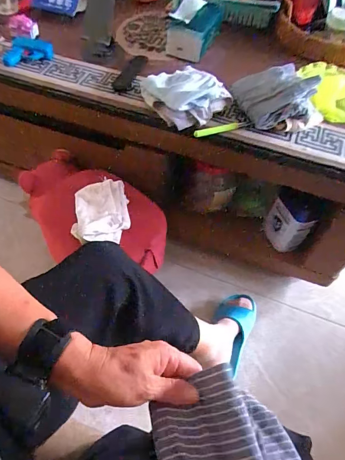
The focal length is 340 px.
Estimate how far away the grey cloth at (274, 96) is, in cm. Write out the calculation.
Edges: (229, 89), (317, 89)
Physical size ≈ 17.7 cm
Size in pixels = 317 - 229 = 88 px
Depth = focal length · physical size / size in pixels = 340 · 17.7 / 88 = 68.4 cm
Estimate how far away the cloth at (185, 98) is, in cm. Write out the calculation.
Edges: (147, 106), (225, 86)
Physical size ≈ 16.8 cm
Size in pixels = √((225 - 147)² + (106 - 86)²) = 81 px
Depth = focal length · physical size / size in pixels = 340 · 16.8 / 81 = 70.5 cm
